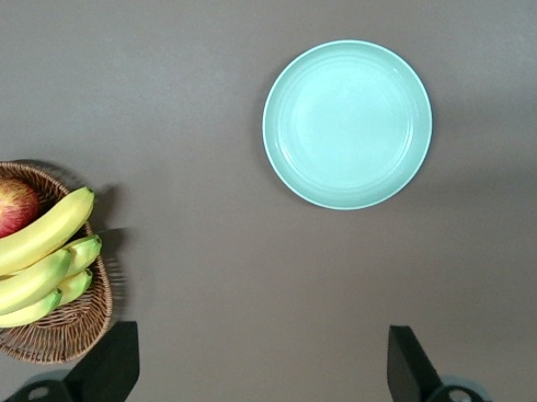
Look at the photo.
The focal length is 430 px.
- Measured horizontally, which side edge of the photo is a shorter distance from the wicker basket at [59, 337]: left or right?
Options: left | right
- left
- Compared with panning right, does panning the camera left carry more or less chance of the wicker basket at [59, 337] blocking the middle of the view?
Options: more | less
- more
